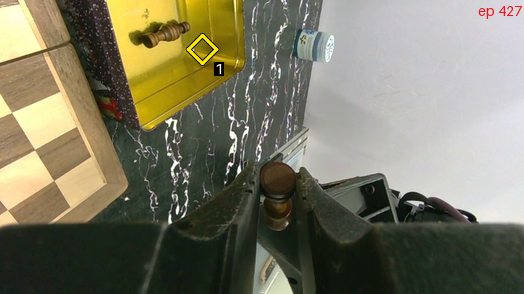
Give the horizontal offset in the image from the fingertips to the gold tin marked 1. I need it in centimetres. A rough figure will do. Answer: left 9
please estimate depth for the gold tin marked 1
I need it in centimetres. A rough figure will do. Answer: 36
